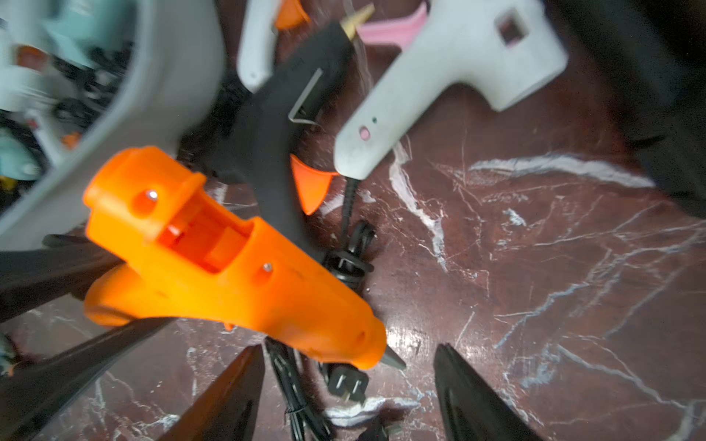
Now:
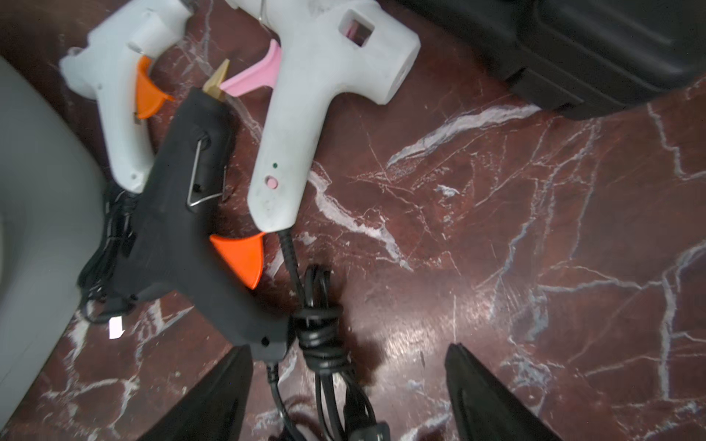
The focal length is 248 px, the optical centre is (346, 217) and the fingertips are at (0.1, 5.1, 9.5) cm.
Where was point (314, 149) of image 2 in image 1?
[413, 122]
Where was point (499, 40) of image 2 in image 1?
[651, 99]
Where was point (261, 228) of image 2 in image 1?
[337, 168]
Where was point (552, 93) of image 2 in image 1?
[677, 176]
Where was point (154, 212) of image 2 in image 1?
[259, 112]
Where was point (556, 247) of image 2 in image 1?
[594, 321]
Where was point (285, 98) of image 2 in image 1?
[409, 64]
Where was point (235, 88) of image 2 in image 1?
[368, 35]
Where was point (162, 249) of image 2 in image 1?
[252, 146]
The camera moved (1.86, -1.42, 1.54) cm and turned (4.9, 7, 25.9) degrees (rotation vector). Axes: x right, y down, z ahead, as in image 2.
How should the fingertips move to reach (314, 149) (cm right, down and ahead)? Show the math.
Same point in image 1: (413, 122)
Lens distortion: small, but non-square pixels can throw off triangulation
Depth by eye ≈ 16.5 cm
Right of the camera ≈ -2.2 cm
Down from the camera ≈ -4.2 cm
Offset = (right, down, depth) − fingertips = (-2.2, -4.2, 16.5) − (0.1, 5.1, 9.5) = (-2.3, -9.3, 7.0) cm
Between the fingers? no
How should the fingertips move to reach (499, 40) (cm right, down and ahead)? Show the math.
Same point in image 1: (651, 99)
Lens distortion: small, but non-square pixels can throw off triangulation
Depth by eye ≈ 12.6 cm
Right of the camera ≈ 7.8 cm
Down from the camera ≈ -8.4 cm
Offset = (right, down, depth) − fingertips = (7.8, -8.4, 12.6) − (0.1, 5.1, 9.5) = (7.7, -13.5, 3.1) cm
Between the fingers? no
